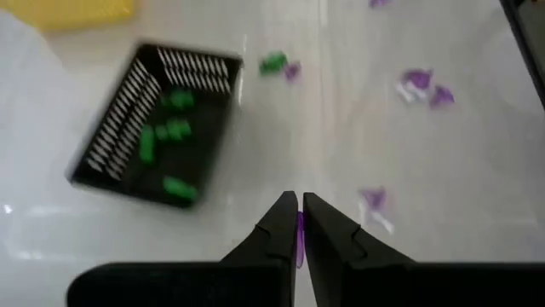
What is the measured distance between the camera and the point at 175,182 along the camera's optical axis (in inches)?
10.27

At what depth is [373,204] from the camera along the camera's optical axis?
10.51 inches

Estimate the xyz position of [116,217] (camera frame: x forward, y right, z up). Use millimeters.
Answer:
(267, -155, -59)

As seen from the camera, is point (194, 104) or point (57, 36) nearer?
point (194, 104)

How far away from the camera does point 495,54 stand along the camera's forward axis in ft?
1.084

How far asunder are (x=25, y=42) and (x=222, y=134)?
11.58 inches

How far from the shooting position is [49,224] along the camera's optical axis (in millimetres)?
265

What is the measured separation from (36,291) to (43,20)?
1.016 ft

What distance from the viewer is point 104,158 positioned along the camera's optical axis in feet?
0.828

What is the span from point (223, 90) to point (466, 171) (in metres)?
0.269

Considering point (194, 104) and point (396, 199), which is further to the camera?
point (194, 104)

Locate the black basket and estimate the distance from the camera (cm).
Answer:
(157,128), 29.4 cm

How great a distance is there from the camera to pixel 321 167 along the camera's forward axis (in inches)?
11.09

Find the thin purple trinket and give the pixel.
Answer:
(299, 239)

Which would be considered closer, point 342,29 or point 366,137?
point 366,137

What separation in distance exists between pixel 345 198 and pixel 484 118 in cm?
18.3

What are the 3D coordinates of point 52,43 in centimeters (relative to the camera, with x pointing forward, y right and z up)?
(34.9, -28.5, 14.4)

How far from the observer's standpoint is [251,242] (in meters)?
0.066

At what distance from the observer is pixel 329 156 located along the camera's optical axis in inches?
11.25
